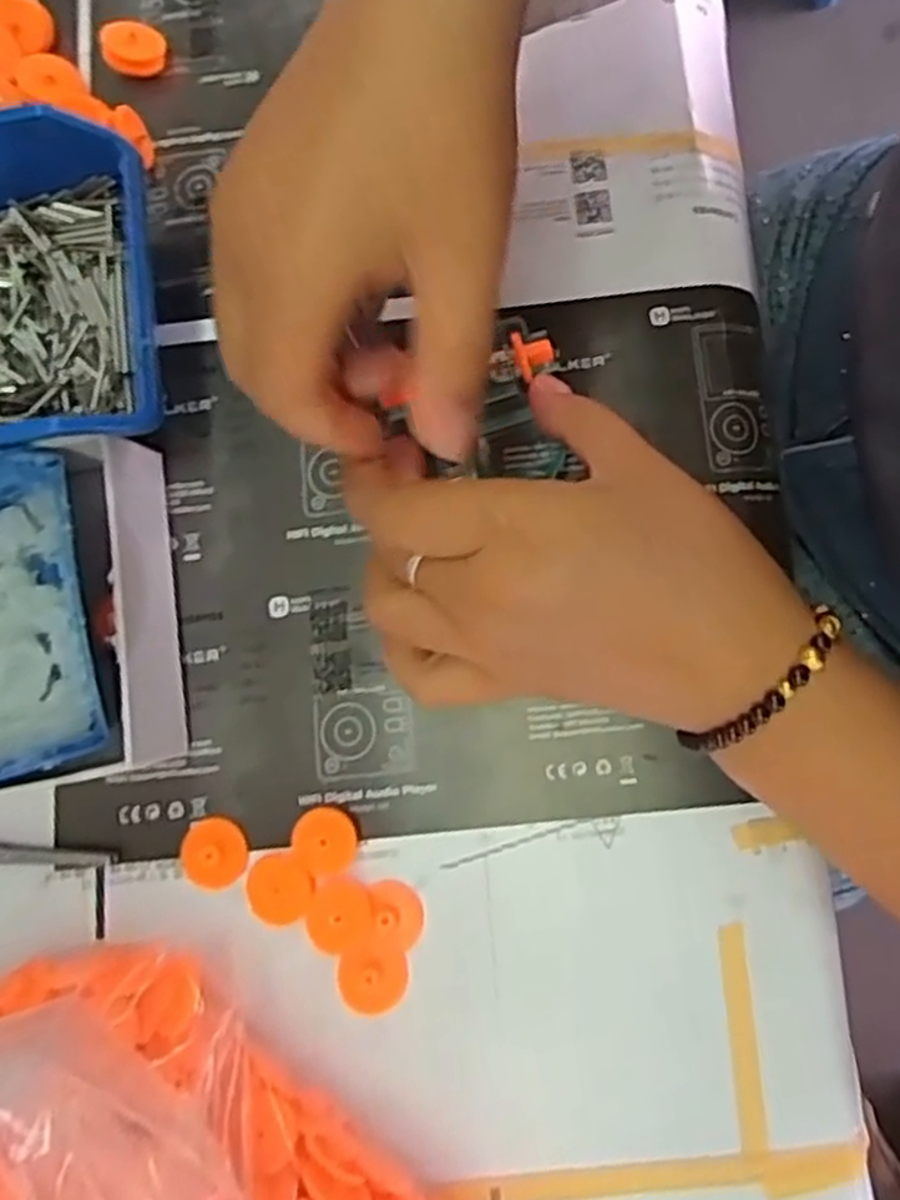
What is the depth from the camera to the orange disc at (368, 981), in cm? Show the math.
Opposite edges: (335, 978), (409, 978)
True size parallel to the image plane: about 2.3 cm
Size in the image = 409 - 335 = 74 px
Focal length: about 890 px
Depth = focal length * true size / size in the image = 890 * 2.3 / 74 = 27.7 cm
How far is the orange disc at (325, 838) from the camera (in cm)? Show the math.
Opposite edges: (324, 806), (324, 877)
True size parallel to the image plane: about 2.4 cm
Size in the image = 877 - 806 = 71 px
Depth = focal length * true size / size in the image = 890 * 2.4 / 71 = 30.1 cm
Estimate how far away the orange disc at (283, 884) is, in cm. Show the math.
Opposite edges: (279, 850), (279, 927)
True size parallel to the image plane: about 2.5 cm
Size in the image = 927 - 850 = 77 px
Depth = focal length * true size / size in the image = 890 * 2.5 / 77 = 28.9 cm
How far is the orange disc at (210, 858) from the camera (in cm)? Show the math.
Opposite edges: (215, 816), (216, 891)
True size parallel to the image plane: about 2.5 cm
Size in the image = sqrt((216 - 215)^2 + (891 - 816)^2) = 75 px
Depth = focal length * true size / size in the image = 890 * 2.5 / 75 = 29.7 cm
